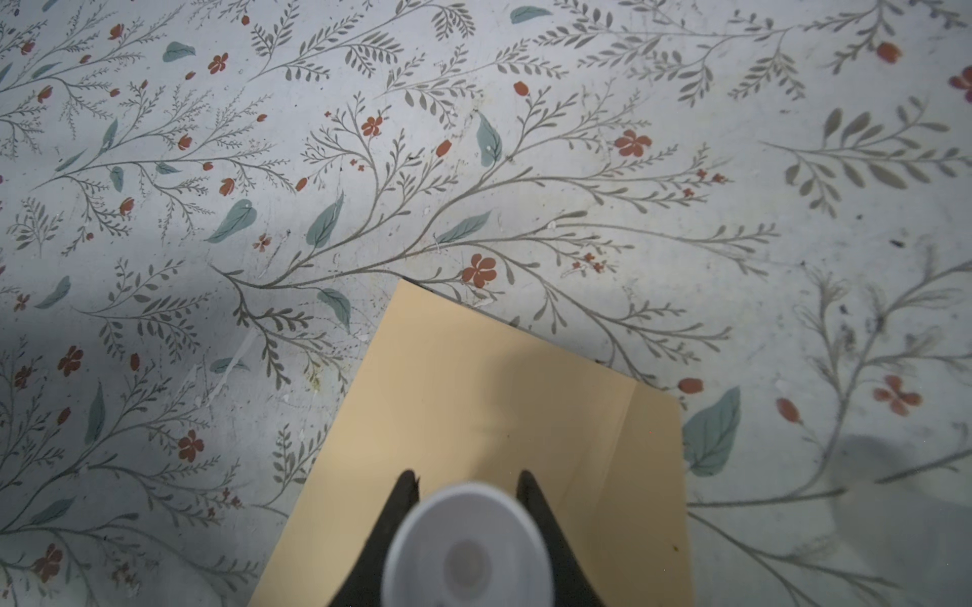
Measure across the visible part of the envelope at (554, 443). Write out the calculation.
Physical span ≈ 14.5 cm
Endpoints: (324, 443), (681, 443)
Span in pixels = 681 − 324 = 357 px
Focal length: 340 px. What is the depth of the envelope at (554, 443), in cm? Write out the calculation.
Distance from the camera = focal length × physical span / span in pixels = 340 × 14.5 / 357 = 13.8 cm
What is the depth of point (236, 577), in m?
0.146
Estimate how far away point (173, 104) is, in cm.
23.8
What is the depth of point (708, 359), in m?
0.130
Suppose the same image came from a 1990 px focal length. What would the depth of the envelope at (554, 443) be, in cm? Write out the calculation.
Distance from the camera = focal length × physical span / span in pixels = 1990 × 14.5 / 357 = 80.8 cm
